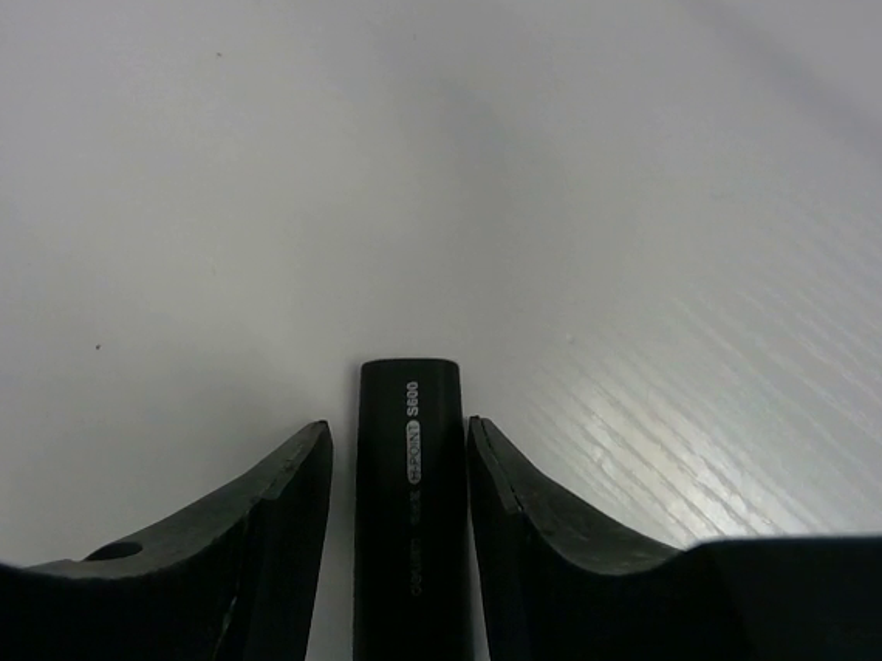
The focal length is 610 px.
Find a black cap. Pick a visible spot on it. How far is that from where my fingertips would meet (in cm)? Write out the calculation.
Where the fingertips would meet: at (399, 433), depth ~ 14.9 cm
Black cap: at (412, 621), depth ~ 12.2 cm
Ahead = object depth - fingertip depth = 12.2 - 14.9 = -2.7 cm
Right of the fingertips ~ 0.3 cm
Down from the fingertips ~ 3.4 cm
Straight-line distance = sqrt(ahead**2 + right**2 + down**2) = sqrt((-2.7)**2 + 0.3**2 + 3.4**2) = 4.4 cm
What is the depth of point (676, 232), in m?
0.157
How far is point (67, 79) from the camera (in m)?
0.161
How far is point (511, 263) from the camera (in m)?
0.155
